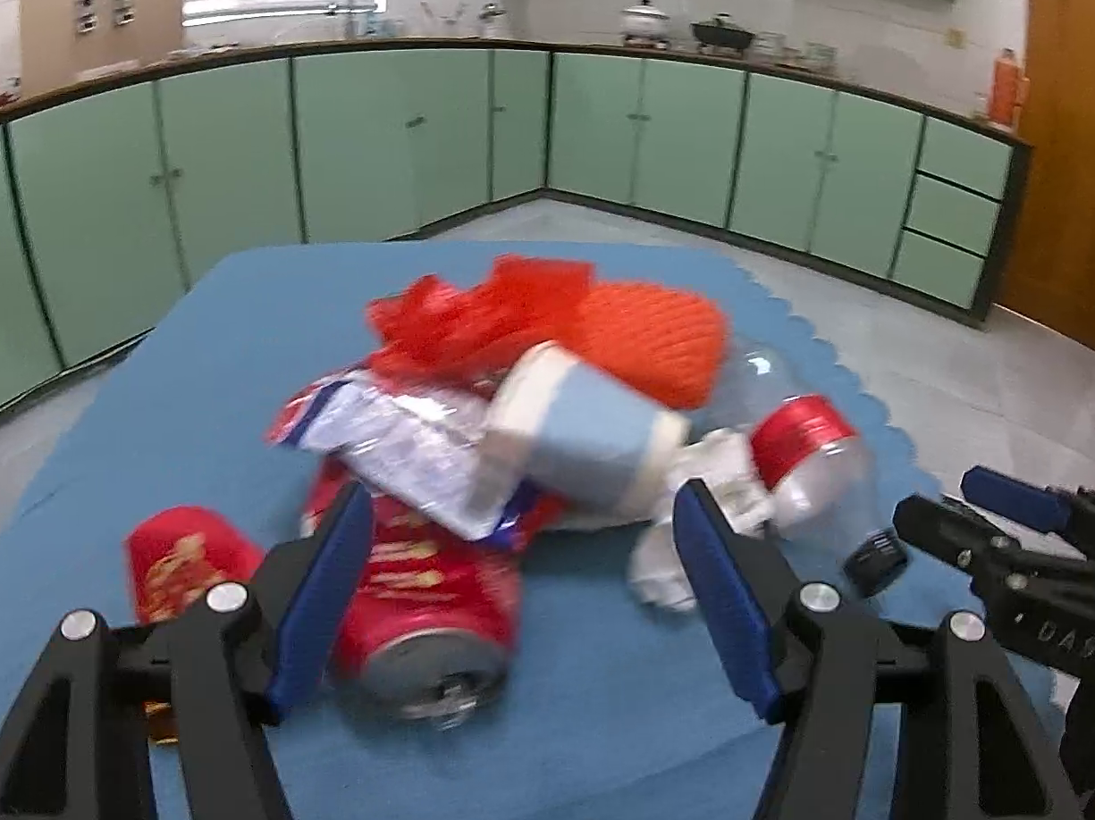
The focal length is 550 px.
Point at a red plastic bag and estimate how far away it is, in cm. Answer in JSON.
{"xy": [439, 331], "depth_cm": 25.2}
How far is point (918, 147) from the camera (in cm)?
154.3
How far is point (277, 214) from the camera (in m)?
1.529
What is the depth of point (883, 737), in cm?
14.1
